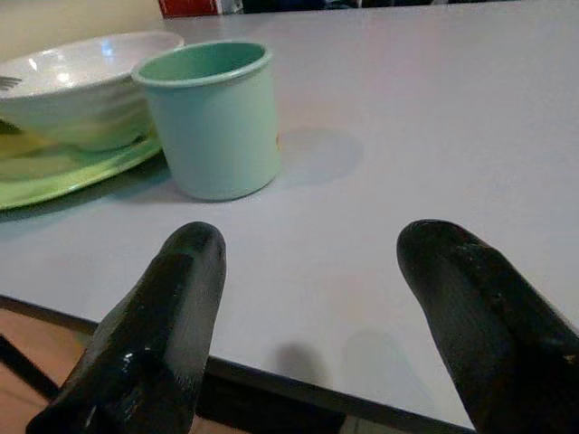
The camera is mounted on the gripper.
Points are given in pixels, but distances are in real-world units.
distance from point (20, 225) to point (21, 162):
8.3 centimeters.
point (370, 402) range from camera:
13.1 centimeters.
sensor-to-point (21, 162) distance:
29.4 centimeters.
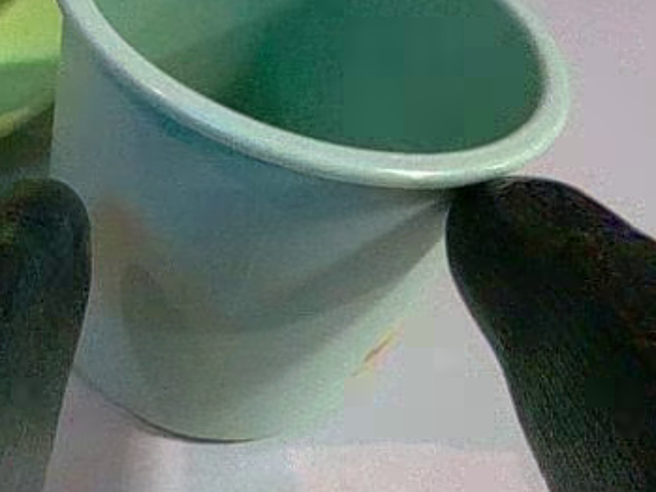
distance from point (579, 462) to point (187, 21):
11.3 centimeters.
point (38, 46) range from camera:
18.8 centimeters.
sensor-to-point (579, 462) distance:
8.1 centimeters.
